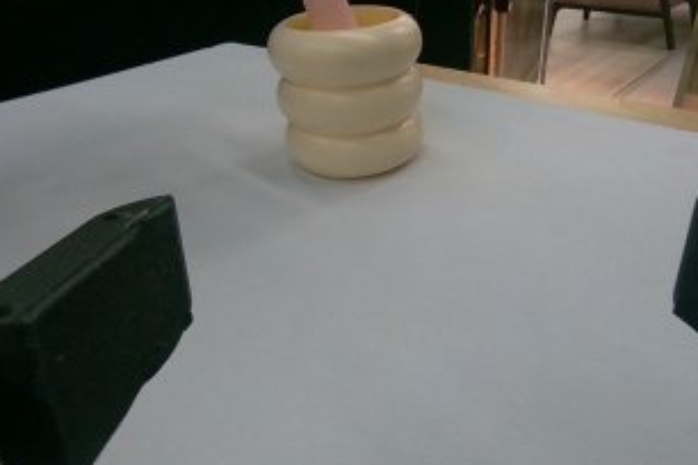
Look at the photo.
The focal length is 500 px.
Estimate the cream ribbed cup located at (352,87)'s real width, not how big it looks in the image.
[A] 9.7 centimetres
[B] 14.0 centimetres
A
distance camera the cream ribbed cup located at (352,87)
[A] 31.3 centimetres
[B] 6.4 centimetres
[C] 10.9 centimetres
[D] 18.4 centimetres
A
